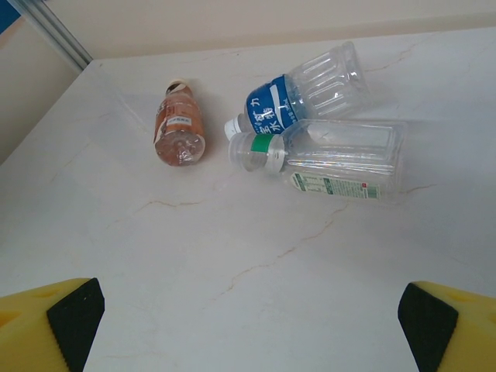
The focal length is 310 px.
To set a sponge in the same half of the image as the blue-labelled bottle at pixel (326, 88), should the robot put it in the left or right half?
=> Right.
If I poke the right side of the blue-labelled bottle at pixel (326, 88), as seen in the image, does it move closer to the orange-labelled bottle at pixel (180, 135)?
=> Yes.
